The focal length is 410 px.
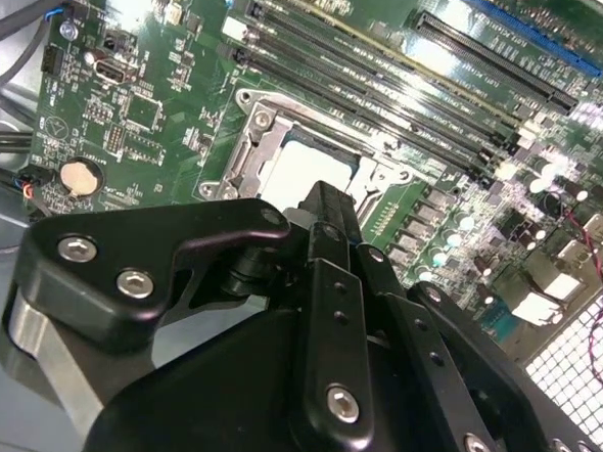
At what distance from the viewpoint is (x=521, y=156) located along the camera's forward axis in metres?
0.20

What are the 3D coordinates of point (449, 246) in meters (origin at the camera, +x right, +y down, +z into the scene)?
(0.090, 0.013, 0.246)

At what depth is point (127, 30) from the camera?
7.62 inches

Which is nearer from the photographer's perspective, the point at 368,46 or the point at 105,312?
the point at 105,312

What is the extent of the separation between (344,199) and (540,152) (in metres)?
0.14

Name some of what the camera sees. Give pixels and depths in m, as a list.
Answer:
- cpu (307, 168): 0.217 m

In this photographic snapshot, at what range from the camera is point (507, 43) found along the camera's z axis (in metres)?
0.19

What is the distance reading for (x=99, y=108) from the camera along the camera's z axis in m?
0.21

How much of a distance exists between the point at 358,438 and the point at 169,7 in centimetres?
19.8

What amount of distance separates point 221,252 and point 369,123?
139 millimetres

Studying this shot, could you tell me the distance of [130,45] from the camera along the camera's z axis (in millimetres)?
196

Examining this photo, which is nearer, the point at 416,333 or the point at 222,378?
the point at 222,378

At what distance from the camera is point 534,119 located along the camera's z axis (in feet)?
0.69

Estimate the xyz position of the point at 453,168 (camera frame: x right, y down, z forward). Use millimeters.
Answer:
(83, -32, 222)

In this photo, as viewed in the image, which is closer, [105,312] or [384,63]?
[105,312]

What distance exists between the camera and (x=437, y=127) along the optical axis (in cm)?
21.1

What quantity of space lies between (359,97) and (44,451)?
0.20 metres

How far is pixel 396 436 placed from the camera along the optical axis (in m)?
0.07
